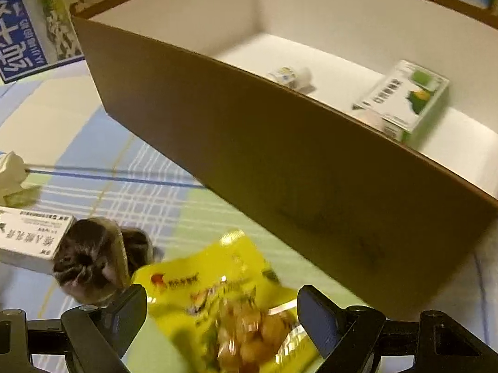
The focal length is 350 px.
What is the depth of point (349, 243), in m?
0.17
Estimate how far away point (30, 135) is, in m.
0.36
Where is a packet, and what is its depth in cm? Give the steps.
Location: (221, 303)
Edges: (182, 354), (275, 275)
Span in the image = √((275 - 182)² + (354 - 275)²) = 122 px
Physical span ≈ 7.0 cm
Distance from the camera = focal length × physical span / span in the image = 350 × 7.0 / 122 = 20.1 cm
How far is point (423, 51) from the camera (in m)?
0.28
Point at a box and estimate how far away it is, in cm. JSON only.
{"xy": [180, 52], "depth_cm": 17.3}
